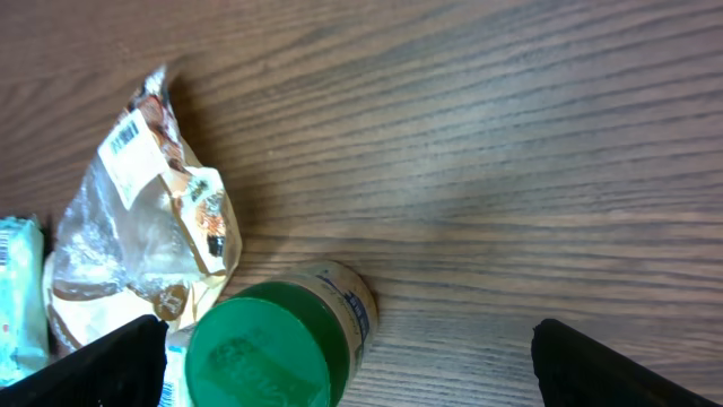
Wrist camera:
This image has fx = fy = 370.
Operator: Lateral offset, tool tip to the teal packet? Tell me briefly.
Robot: Estimate: 24.3 centimeters left.
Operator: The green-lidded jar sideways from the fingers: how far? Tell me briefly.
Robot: Something like 2.9 centimeters left.
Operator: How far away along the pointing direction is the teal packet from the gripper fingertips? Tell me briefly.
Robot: Approximately 12.9 centimeters.
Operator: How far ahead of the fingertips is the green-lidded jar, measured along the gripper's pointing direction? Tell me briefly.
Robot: About 3.5 centimeters along the axis.
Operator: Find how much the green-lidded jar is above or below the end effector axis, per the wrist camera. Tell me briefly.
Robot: Move 3.6 centimeters down.
